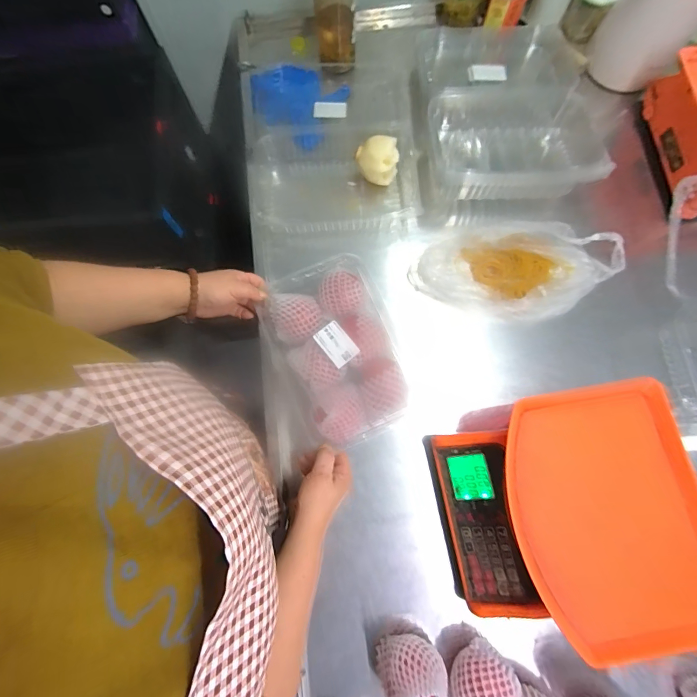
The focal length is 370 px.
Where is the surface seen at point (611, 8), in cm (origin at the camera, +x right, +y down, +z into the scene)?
(47.1, -61.1, 65.9)

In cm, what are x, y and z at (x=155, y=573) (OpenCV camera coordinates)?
(-10.6, 12.4, 20.3)

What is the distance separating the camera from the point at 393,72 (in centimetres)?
71.6

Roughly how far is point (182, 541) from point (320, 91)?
0.80 metres

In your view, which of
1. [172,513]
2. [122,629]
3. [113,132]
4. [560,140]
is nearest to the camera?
[122,629]

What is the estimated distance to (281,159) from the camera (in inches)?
25.97

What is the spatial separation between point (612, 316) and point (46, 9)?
3.648ft

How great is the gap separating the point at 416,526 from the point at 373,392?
22.0cm

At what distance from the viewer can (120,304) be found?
443 mm

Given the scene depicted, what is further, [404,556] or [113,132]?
[113,132]

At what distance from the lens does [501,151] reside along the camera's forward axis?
0.69 m

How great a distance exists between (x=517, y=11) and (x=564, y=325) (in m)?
0.59

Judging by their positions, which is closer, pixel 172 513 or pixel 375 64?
pixel 172 513

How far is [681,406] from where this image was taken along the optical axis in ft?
1.79

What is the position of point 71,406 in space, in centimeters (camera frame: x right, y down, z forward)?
(-14.9, 3.1, 19.8)

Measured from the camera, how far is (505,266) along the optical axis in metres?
0.61

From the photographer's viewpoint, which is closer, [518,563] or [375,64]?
[518,563]

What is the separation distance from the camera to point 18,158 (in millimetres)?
890

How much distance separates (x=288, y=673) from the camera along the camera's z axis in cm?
35.3

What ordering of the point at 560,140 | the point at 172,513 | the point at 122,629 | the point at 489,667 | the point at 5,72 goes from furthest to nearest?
the point at 5,72, the point at 560,140, the point at 489,667, the point at 172,513, the point at 122,629

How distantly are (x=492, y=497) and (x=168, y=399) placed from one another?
0.42 metres

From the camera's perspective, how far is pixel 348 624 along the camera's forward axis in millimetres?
532

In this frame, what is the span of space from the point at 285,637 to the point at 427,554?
0.26 m
